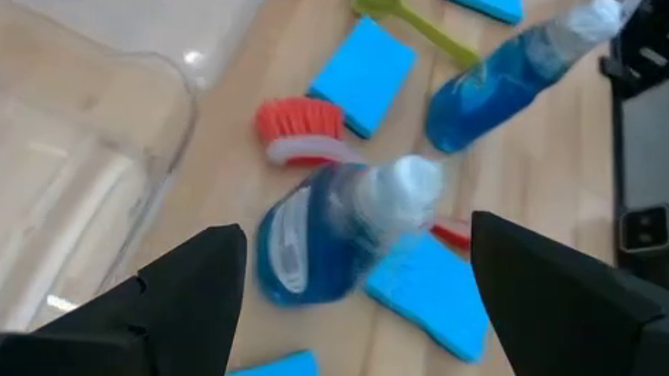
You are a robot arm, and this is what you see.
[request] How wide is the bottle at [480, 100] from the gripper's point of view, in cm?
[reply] approx. 4.6 cm
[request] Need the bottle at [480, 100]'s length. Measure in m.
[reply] approx. 0.168 m
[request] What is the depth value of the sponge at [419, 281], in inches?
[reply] approx. 13.1 in
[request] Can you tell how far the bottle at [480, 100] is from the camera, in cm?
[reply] approx. 35.0 cm
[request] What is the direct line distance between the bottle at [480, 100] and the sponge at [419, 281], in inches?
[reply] approx. 5.7 in
